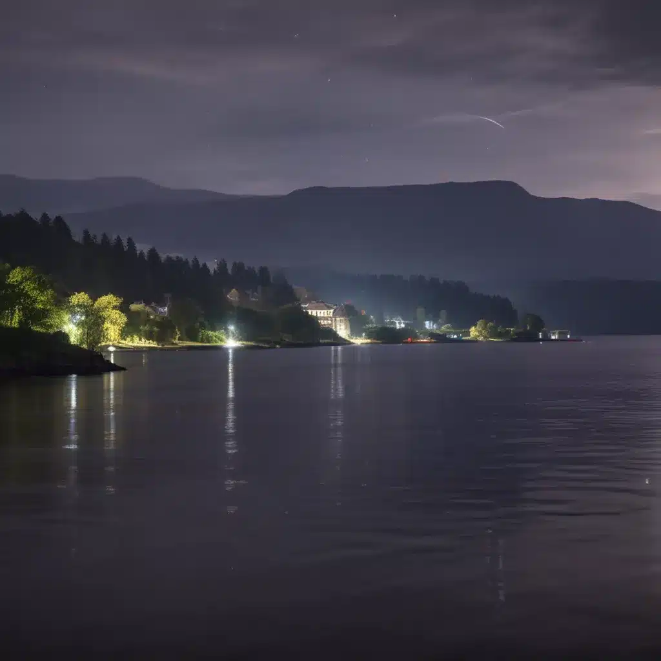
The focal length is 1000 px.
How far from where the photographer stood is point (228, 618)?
19.3 metres

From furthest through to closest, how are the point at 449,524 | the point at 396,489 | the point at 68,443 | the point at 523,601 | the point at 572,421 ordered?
the point at 572,421, the point at 68,443, the point at 396,489, the point at 449,524, the point at 523,601

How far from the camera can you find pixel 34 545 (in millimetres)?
26172

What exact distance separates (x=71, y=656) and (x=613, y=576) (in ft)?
39.2

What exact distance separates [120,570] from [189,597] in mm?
3117

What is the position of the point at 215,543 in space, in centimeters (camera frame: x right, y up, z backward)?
(-304, -562, -2648)

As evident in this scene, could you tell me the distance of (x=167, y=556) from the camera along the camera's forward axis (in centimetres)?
2475

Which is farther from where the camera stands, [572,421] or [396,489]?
[572,421]

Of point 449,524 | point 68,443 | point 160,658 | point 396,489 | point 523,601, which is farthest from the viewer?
point 68,443

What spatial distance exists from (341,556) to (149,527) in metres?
6.91

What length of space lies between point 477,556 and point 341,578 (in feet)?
12.9

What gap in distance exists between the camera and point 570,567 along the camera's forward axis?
76.3 feet

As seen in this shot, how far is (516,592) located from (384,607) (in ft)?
9.82

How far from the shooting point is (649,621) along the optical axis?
62.2ft

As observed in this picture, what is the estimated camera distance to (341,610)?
1980cm

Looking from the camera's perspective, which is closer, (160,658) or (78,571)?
(160,658)

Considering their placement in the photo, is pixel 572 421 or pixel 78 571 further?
pixel 572 421

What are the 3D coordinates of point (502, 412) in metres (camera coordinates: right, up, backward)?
(13.06, -6.25, -76.06)

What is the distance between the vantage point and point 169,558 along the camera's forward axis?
965 inches

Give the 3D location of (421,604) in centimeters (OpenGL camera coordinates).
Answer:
(183, -549, -2008)

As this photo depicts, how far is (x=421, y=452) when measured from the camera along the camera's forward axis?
49344mm

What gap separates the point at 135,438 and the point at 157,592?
119 feet

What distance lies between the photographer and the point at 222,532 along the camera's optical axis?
1100 inches
